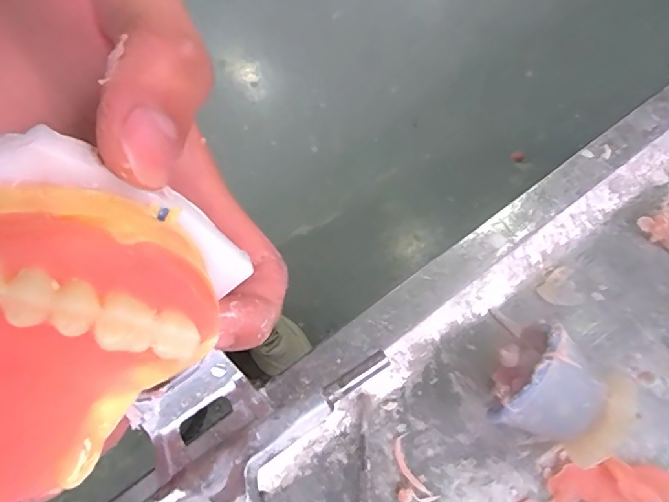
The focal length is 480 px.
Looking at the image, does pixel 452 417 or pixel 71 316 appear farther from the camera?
pixel 452 417

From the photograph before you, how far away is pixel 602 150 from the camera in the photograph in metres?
0.250

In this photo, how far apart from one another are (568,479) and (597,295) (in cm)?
8.3

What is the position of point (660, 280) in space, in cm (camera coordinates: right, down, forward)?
(15.3, 1.4, 22.3)

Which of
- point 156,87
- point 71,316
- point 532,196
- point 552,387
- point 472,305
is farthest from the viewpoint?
point 532,196

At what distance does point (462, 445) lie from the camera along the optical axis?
195 millimetres

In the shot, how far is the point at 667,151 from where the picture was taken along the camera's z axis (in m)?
0.253

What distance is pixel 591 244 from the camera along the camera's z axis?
233 millimetres

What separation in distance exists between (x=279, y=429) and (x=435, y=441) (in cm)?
9.7

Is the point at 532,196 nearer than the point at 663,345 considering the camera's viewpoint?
No

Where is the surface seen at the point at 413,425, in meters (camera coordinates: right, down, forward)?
(0.033, 0.073, 0.200)

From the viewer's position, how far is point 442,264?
0.228 meters

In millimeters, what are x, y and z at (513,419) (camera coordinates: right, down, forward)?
(64, 60, 169)

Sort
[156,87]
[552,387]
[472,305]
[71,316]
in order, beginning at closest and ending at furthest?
[71,316], [156,87], [552,387], [472,305]

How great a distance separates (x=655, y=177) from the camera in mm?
248

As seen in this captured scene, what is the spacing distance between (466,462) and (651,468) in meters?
0.070

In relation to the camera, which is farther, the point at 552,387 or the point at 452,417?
the point at 452,417

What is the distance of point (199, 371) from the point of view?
13.2 cm

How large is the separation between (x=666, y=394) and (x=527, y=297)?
0.217ft

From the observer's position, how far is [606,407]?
0.167 m

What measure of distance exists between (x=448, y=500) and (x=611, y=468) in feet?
0.207

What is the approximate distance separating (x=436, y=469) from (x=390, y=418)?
26 millimetres

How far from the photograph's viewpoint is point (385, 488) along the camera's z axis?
0.190 meters
